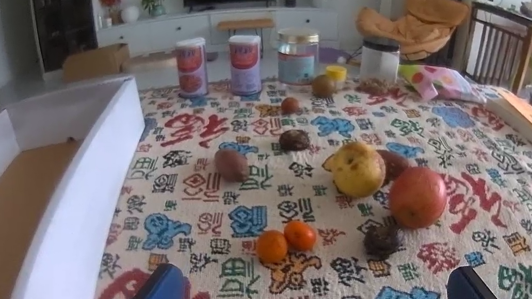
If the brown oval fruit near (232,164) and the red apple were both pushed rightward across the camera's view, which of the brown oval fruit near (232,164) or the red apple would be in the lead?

the red apple

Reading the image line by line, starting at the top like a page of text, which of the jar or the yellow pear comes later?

the yellow pear

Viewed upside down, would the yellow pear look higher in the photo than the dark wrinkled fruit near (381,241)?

no

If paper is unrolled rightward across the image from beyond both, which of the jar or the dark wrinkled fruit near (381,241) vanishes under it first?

the jar

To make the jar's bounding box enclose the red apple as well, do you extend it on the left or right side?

right

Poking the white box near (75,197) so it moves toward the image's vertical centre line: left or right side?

left

